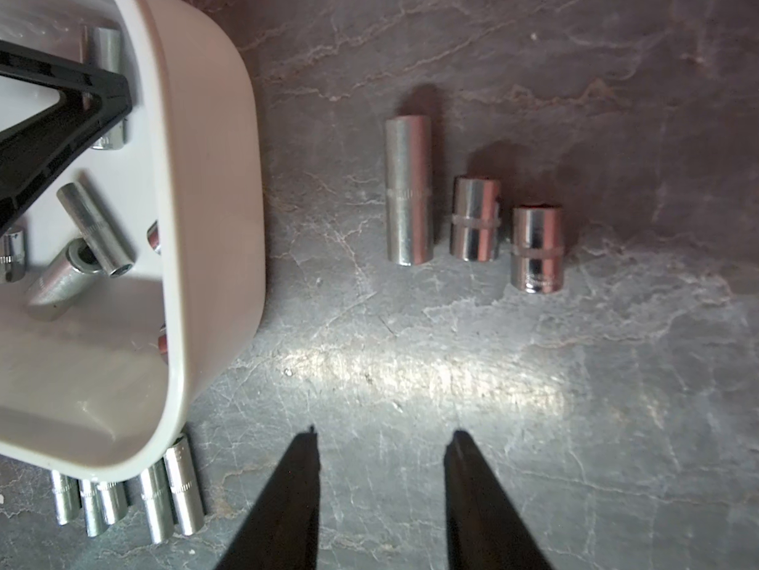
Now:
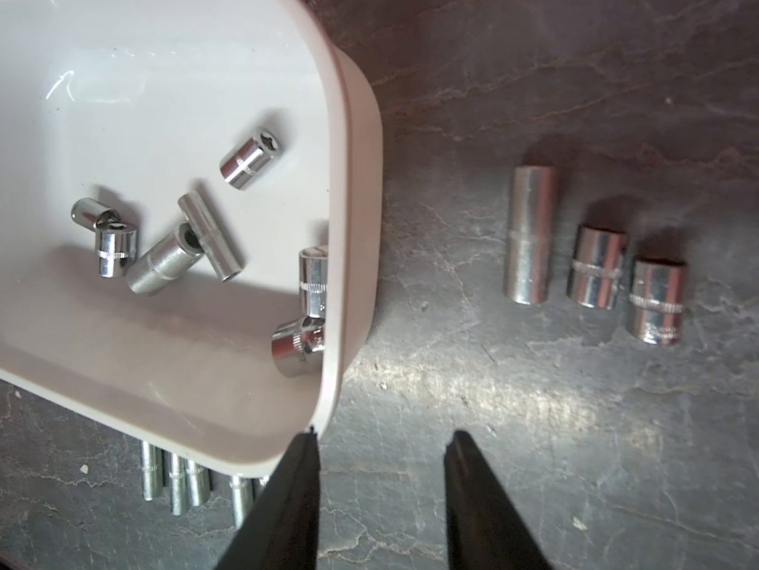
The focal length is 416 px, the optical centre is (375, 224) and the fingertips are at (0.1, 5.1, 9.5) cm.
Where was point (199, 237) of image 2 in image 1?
[82, 230]
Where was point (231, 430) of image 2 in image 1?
[110, 435]
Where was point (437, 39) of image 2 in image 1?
out of view
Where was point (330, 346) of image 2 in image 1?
[171, 323]
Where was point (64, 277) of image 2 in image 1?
out of view
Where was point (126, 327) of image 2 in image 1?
[18, 338]
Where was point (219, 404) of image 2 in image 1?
[106, 409]
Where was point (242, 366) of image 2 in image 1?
[137, 366]
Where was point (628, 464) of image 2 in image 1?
[532, 426]
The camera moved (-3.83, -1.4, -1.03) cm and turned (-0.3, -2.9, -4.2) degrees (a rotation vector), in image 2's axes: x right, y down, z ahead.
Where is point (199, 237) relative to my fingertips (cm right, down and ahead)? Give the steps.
Match in image 1: (82, 230)
Lens distortion: small
Corrected for the turn = (82, 230) rotated by (0.3, 2.9, 4.2) degrees = (113, 208)
Shift in x = 113 - 199 = -86 px
Pixels from centre = 113 - 375 = -262 px
Depth = (focal length × move right - pixels from centre × move ahead) / shift = (416 × (-3.83) - (-262) × (-1.03)) / (-86) = (-1593.28 - 269.86) / (-86) = -1863.14 / (-86) = 21.7 cm
Right of the camera = (x - centre x) × depth / focal length = (199 - 375) × 21.7 / 416 = -9.2 cm
Down from the camera = (y - centre y) × depth / focal length = (237 - 224) × 21.7 / 416 = 0.7 cm
From the fingertips = (right, down, depth) - fingertips = (-9.2, 0.7, 21.7) - (0.1, 5.1, 9.5) = (-9.3, -4.4, 12.2) cm
Is that point where the fingertips would close? no
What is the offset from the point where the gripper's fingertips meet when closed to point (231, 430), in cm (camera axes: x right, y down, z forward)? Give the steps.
Match in image 1: (110, 435)
Lens distortion: small
Corrected for the turn = (110, 435) rotated by (0.3, 2.9, 4.2) degrees = (125, 407)
Shift in x = 125 - 231 = -106 px
Pixels from centre = 125 - 375 = -250 px
Depth = (focal length × move right - pixels from centre × move ahead) / shift = (416 × (-3.83) - (-250) × (-1.03)) / (-106) = (-1593.28 - 257.5) / (-106) = -1850.78 / (-106) = 17.5 cm
Right of the camera ≈ -6.0 cm
Down from the camera ≈ 8.1 cm
From the fingertips = (right, down, depth) - fingertips = (-6.0, 8.1, 17.5) - (0.1, 5.1, 9.5) = (-6.1, 3.0, 8.0) cm
Is that point where the fingertips would close? no
